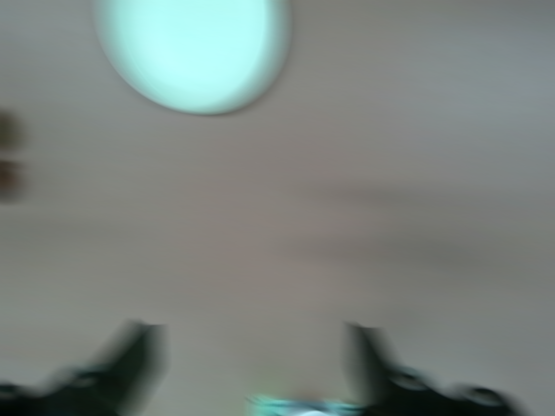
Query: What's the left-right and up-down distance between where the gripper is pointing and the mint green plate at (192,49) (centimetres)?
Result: You'd go 11.0 cm to the left and 24.9 cm up.
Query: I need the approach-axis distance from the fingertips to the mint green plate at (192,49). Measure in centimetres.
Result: 34.0 cm or so.
